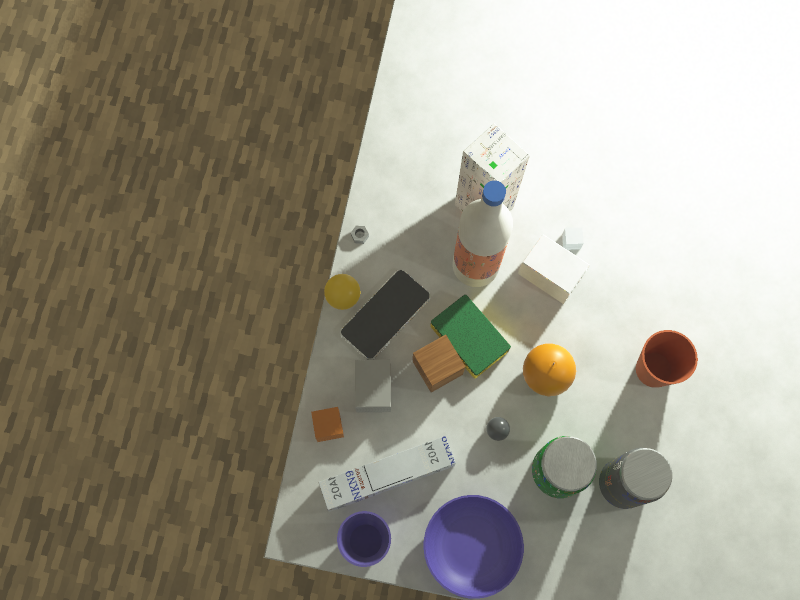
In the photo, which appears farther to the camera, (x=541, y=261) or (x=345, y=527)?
(x=541, y=261)

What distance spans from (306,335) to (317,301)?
84 millimetres

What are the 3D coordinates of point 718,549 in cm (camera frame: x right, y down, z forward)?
(47.3, 37.0, 138.6)

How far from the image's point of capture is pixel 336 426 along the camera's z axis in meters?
1.395

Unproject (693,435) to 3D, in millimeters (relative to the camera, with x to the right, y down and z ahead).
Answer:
(451, 208, 1434)

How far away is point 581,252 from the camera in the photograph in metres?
1.518

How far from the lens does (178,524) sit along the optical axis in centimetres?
200.9

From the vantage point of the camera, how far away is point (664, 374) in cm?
145.7

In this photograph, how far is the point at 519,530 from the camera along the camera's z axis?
1364 mm

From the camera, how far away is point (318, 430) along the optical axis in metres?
1.393

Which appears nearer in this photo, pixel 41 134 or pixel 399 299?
pixel 399 299

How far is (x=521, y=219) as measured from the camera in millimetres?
1534

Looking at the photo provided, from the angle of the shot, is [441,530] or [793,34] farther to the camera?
[793,34]

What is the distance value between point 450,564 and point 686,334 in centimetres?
51.7

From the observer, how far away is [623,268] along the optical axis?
4.956 ft

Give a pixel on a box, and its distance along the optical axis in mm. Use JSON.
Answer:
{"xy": [491, 166], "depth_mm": 1340}

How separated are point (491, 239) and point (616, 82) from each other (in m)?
0.482

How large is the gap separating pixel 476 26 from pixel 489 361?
0.609 metres

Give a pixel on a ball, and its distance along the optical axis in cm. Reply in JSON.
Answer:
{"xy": [342, 291], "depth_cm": 143.9}
